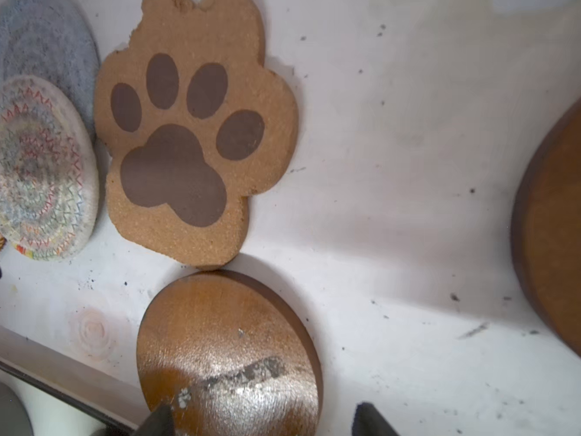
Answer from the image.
How far is the scratched brown disc coaster at x=226, y=358 from the end effector fingertips? [cm] A rough figure will do.
6 cm
Is moving up or moving down in the wrist cam view what aims the gripper at the paw-shaped coaster at x=198, y=114?
Up
Forward distance along the gripper's axis, fingertips to the paw-shaped coaster at x=198, y=114? [cm] A rough figure will do.
9 cm
